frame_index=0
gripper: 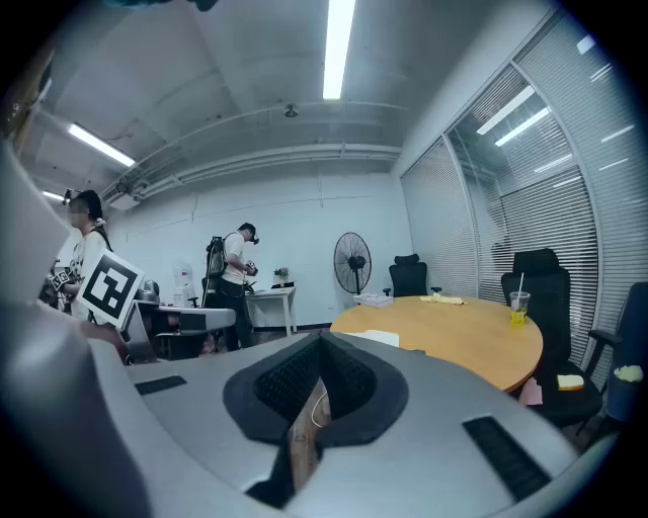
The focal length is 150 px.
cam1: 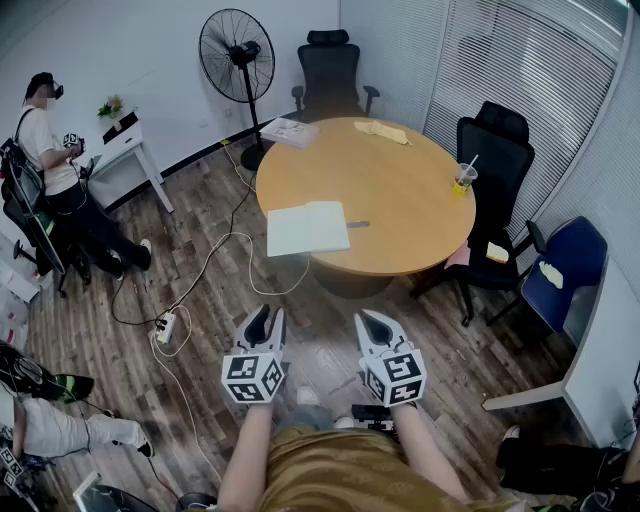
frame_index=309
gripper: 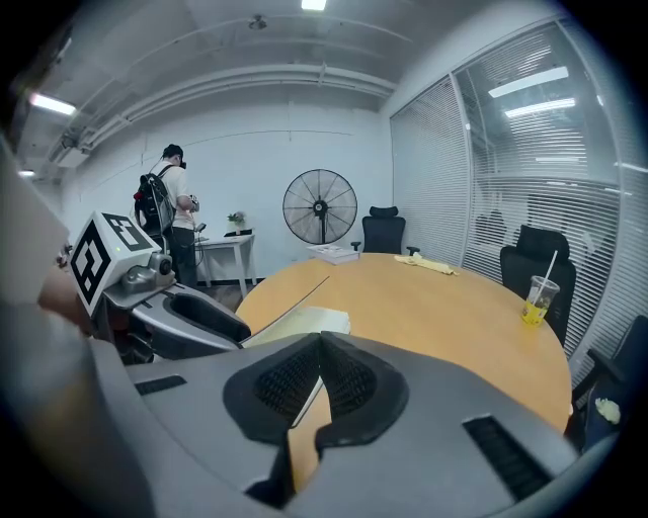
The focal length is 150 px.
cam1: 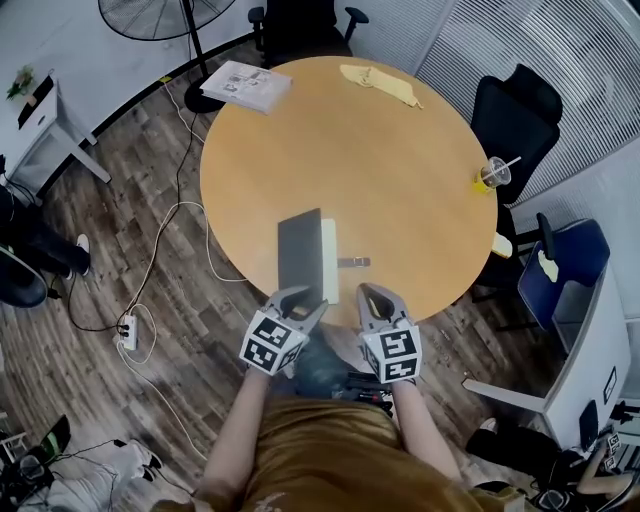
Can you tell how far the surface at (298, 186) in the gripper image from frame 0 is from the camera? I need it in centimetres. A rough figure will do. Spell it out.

Two hundred forty-seven centimetres

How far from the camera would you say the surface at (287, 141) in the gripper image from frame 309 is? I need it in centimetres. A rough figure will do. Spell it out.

One hundred seventy-three centimetres

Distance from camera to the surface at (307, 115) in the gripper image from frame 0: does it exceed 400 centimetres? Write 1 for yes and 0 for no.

0

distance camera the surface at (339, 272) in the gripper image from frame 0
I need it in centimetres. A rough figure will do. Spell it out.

One hundred ninety-five centimetres

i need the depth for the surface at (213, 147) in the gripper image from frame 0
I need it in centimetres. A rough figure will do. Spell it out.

Two hundred eight centimetres

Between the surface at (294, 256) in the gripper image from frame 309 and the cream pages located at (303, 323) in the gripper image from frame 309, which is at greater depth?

The surface at (294, 256) in the gripper image from frame 309

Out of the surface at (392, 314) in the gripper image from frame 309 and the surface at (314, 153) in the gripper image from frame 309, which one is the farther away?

The surface at (314, 153) in the gripper image from frame 309

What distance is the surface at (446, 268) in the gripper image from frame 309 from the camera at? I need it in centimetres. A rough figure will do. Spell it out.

Sixty centimetres

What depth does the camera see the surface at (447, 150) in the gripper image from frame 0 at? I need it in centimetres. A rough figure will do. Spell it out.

One hundred twenty centimetres

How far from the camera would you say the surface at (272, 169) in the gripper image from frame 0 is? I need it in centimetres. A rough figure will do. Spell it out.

Two hundred forty-eight centimetres

